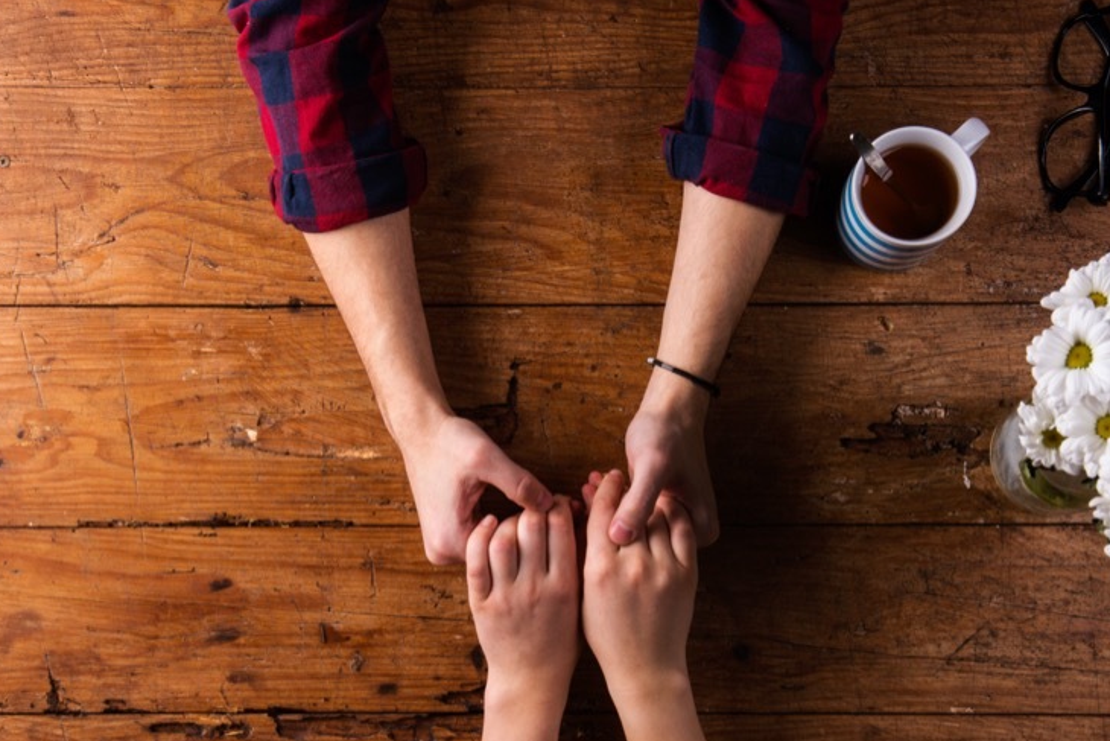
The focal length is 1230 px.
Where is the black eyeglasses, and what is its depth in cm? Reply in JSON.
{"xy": [1100, 110], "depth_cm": 82.8}
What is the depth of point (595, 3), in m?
0.85
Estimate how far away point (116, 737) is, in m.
0.82
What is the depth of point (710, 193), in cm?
78.3
